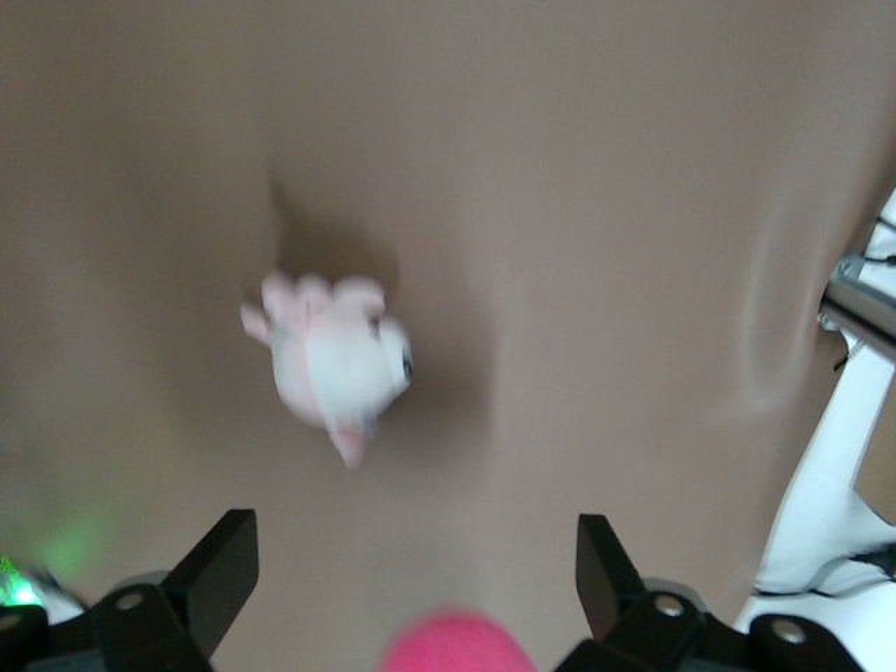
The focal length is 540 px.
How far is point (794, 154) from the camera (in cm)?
50.4
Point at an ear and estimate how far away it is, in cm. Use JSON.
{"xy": [359, 293], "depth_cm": 51.3}
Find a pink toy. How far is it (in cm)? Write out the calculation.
Location: (340, 356)
Endpoints: (278, 389), (399, 325)
Apparent span = √((399 − 278)² + (389 − 325)²) = 137 px
Physical span ≈ 11.5 cm
Depth = focal length × physical span ÷ apparent span = 540 × 11.5 ÷ 137 = 45.3 cm
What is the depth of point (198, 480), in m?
0.68
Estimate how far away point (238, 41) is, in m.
0.45
